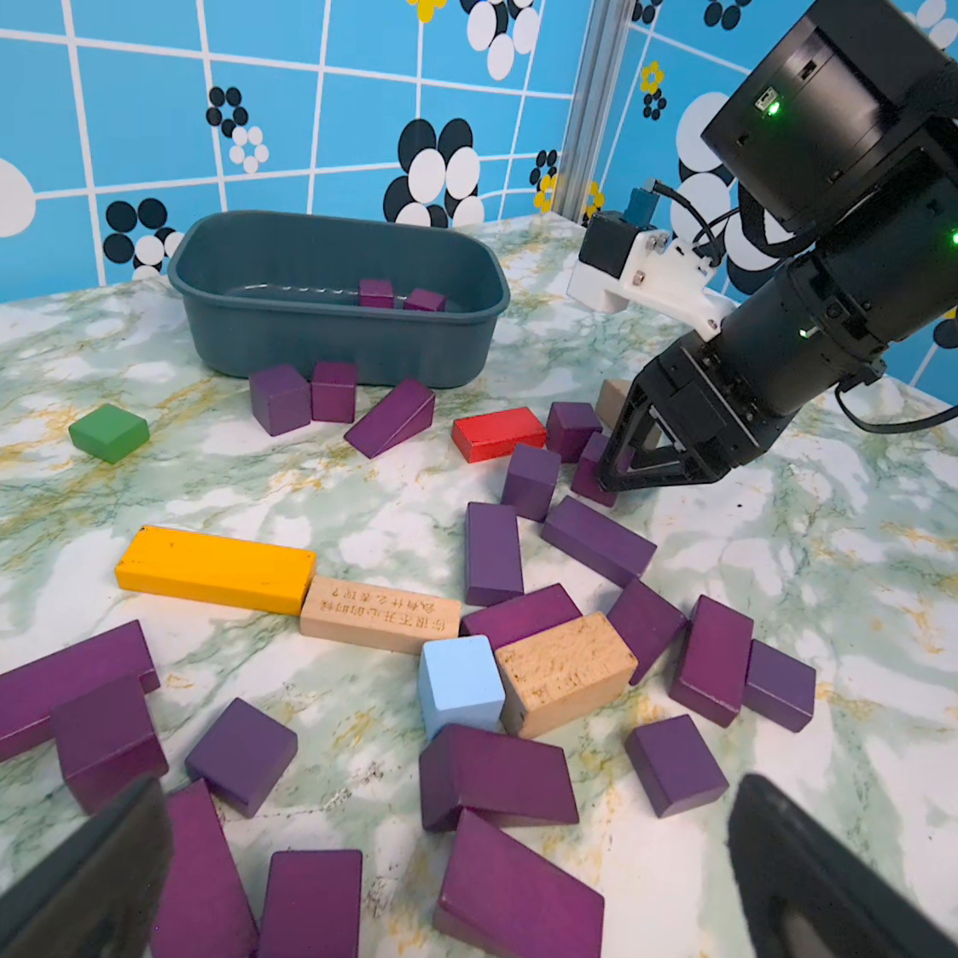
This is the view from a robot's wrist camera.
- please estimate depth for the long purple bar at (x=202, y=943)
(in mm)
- 180 mm
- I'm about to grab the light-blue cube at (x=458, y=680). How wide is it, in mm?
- 34 mm
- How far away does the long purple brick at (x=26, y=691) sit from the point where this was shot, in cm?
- 22.7 cm
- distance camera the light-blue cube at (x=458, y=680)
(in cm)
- 23.9 cm
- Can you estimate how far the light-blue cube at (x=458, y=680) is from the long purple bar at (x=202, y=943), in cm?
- 11.7 cm
